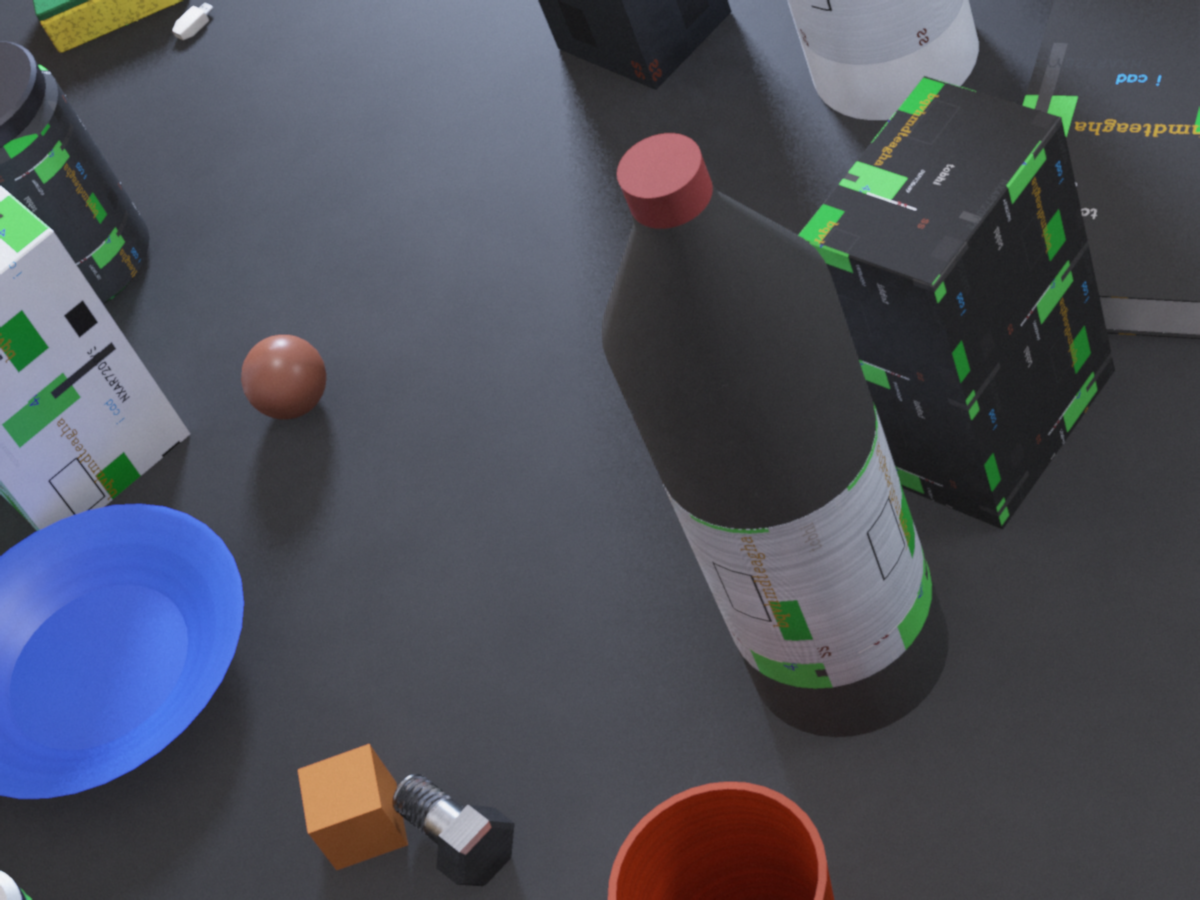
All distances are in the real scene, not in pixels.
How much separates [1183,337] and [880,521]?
0.786ft

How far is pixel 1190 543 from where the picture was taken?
108.1 cm

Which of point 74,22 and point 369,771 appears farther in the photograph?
point 74,22

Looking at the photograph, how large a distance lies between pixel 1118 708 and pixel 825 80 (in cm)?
39.7

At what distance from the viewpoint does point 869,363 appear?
1.069m

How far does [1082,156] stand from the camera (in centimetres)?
119.6

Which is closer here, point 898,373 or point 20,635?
point 898,373

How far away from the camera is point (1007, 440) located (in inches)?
42.73

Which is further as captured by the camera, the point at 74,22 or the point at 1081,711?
the point at 74,22

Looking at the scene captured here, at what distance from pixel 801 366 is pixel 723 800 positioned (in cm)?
17.4

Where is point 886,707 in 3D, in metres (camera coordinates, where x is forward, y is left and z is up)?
(1.059, -0.121, -0.109)

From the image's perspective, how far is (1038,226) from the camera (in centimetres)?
104.0

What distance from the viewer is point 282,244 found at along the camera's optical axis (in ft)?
4.471

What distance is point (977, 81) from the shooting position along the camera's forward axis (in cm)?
128.6

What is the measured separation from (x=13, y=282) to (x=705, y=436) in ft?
1.361

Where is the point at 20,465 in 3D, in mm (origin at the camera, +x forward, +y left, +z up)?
(1232, 284, -8)

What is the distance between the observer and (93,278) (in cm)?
135.4
